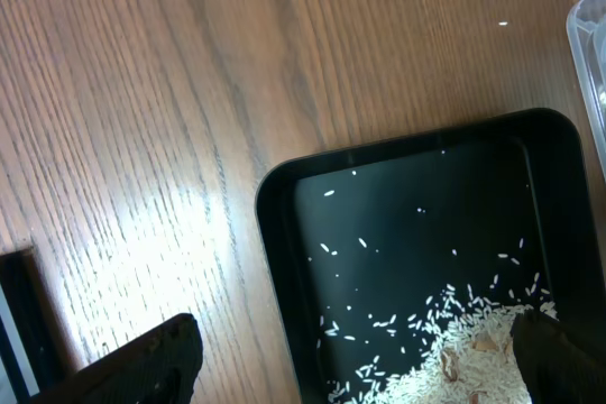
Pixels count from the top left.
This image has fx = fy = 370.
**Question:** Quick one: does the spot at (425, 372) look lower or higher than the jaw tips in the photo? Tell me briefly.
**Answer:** In the photo, the spot at (425, 372) appears lower than the jaw tips.

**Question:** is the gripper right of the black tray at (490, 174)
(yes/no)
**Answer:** No

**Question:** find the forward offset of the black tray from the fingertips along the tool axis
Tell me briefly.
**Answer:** 15.8 centimeters forward.

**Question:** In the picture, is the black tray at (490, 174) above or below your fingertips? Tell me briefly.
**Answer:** In the picture, the black tray at (490, 174) is above the fingertips.

